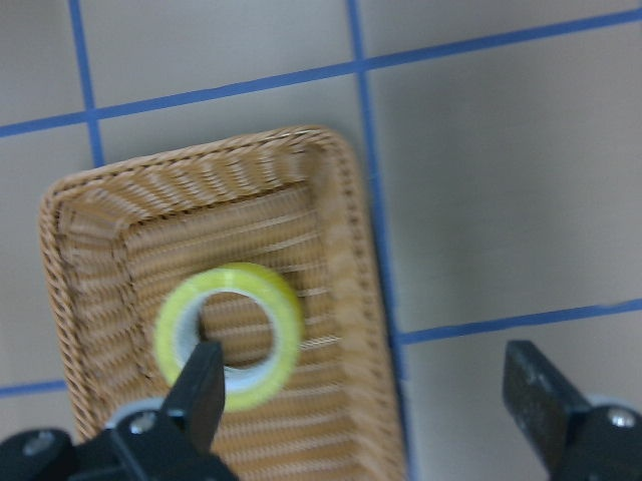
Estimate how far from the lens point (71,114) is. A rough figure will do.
~17 inches.
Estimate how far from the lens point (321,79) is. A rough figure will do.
~17 inches.
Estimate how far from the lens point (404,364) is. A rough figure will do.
~17 inches.
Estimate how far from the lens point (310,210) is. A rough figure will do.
~16 inches.
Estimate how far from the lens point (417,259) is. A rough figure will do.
~17 inches.
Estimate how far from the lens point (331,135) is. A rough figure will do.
~13 inches.
